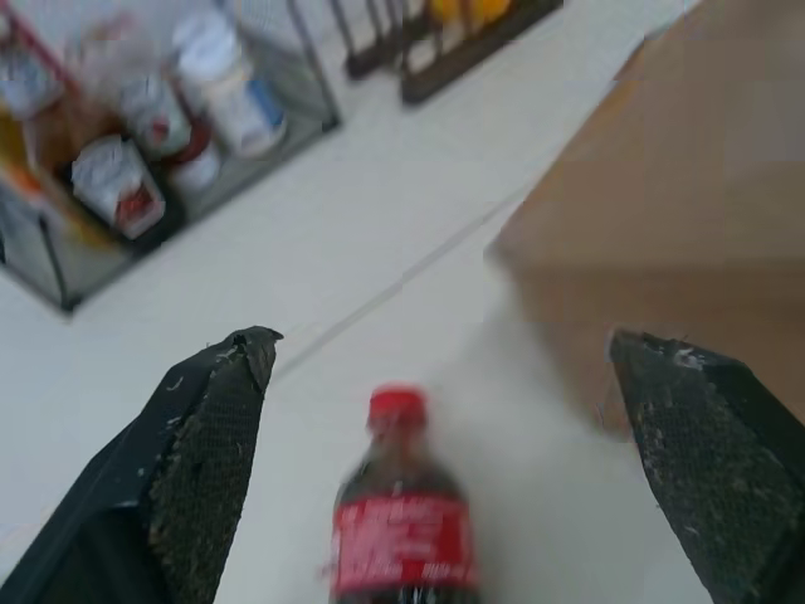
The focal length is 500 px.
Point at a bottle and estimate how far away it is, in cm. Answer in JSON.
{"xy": [400, 519], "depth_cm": 18.5}
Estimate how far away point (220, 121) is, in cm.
45.1
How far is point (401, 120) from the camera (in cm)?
43.9
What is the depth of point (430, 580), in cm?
17.4
